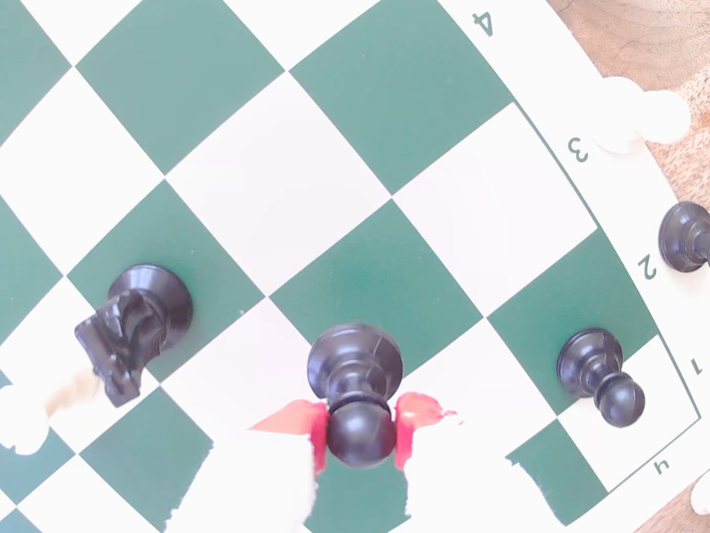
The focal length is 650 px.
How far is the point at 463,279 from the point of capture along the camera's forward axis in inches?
5.97

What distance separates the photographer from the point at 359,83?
0.139 meters

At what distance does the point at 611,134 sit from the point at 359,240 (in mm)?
65

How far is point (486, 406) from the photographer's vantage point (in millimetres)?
161

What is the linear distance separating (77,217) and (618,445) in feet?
0.520

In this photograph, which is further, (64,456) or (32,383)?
(64,456)

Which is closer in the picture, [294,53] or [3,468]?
[294,53]

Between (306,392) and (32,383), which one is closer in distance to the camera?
(32,383)

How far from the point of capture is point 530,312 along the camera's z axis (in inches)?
6.08

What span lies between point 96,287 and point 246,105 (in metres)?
0.058

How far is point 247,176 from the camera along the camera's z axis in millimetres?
144

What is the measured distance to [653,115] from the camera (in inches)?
4.63

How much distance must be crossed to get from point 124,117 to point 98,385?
0.069 metres

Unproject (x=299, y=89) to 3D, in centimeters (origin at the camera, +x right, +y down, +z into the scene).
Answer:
(-1.2, -4.0, 13.9)

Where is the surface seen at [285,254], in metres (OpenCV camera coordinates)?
(-0.016, -0.003, 0.149)

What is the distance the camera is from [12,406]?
0.399 feet

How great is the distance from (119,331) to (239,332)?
3.5 cm

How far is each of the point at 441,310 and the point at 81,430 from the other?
10.1 cm

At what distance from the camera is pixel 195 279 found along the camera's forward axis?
14.9cm

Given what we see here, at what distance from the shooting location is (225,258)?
14.8cm

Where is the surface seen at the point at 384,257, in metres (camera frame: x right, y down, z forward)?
(0.007, -0.002, 0.150)
